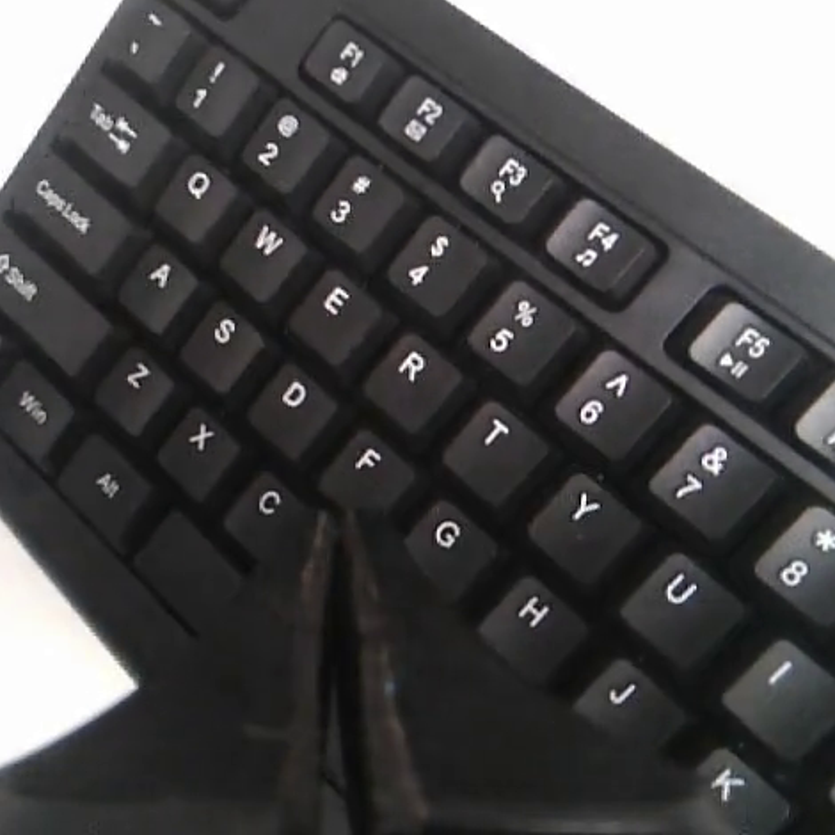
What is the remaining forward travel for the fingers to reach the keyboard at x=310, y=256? 6.3cm
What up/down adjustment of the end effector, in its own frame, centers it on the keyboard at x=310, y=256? 3.6cm up
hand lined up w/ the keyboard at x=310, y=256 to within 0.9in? No
